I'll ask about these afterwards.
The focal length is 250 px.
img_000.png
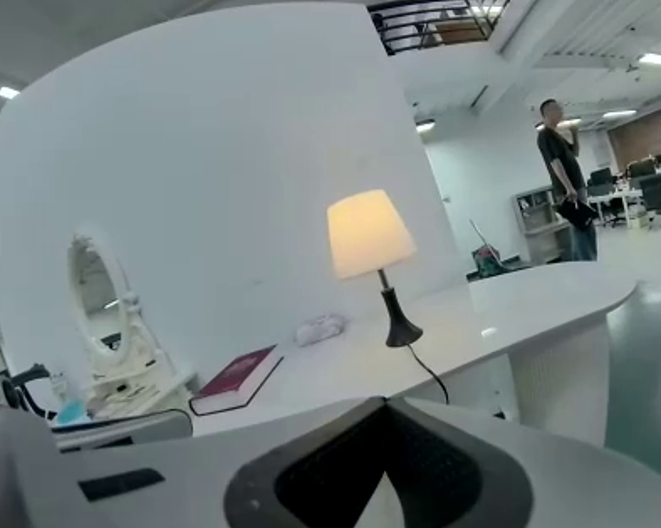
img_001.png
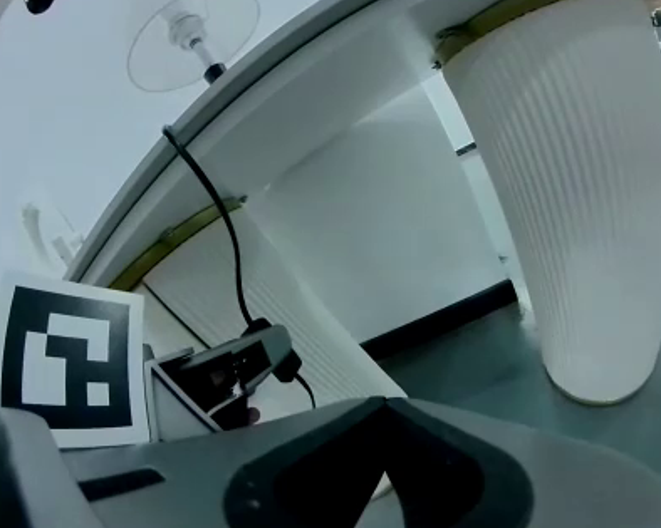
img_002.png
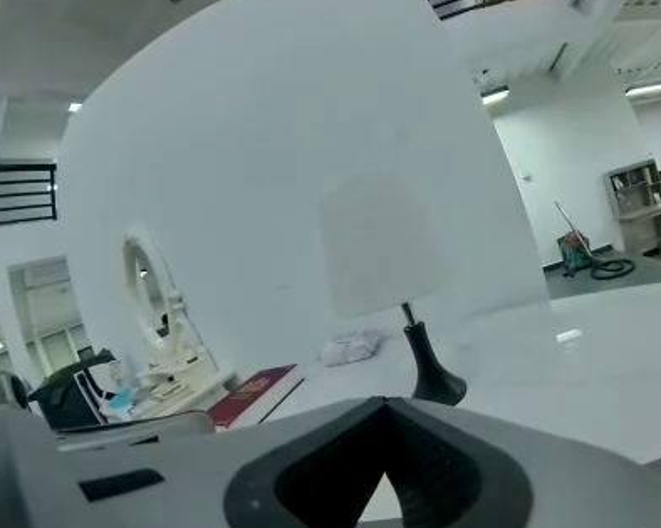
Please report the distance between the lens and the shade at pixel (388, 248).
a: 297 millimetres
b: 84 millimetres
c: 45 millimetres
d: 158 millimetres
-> a
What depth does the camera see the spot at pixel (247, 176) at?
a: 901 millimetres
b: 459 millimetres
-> a
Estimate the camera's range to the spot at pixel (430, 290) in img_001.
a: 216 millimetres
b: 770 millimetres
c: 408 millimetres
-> b
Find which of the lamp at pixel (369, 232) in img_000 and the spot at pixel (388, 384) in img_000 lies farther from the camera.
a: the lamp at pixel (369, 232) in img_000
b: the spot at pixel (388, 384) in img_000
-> a
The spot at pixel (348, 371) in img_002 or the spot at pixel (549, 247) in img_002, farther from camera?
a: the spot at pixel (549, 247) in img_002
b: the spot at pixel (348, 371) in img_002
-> a
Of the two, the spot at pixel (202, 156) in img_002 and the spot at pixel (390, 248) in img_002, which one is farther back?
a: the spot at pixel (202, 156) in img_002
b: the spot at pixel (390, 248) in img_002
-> a
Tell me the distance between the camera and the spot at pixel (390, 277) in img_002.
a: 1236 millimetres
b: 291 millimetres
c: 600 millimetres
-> b
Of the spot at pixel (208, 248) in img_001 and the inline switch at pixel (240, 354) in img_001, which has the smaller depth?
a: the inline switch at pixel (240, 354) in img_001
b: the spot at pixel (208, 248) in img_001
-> a
